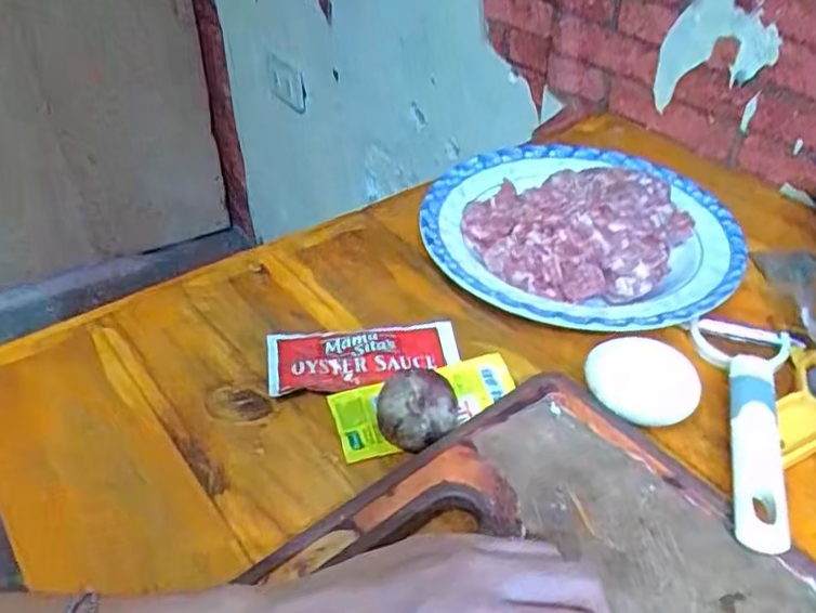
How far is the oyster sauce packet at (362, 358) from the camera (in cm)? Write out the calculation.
Edges: (266, 367), (459, 352)
True size ≈ 11.6 cm
Apparent size = √((459 - 266)² + (367 - 352)²) = 194 px
Focal length ≈ 700 px
Distance = focal length × true size / apparent size = 700 × 11.6 / 194 = 41.9 cm
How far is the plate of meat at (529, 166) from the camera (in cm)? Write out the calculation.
Edges: (419, 210), (747, 265)
True size ≈ 23.2 cm
Apparent size = √((747 - 419)² + (265 - 210)²) = 333 px
Distance = focal length × true size / apparent size = 700 × 23.2 / 333 = 48.8 cm
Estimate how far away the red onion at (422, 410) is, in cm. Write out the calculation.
Edges: (416, 368), (416, 452)
True size ≈ 4.4 cm
Apparent size = 452 - 368 = 84 px
Distance = focal length × true size / apparent size = 700 × 4.4 / 84 = 36.7 cm
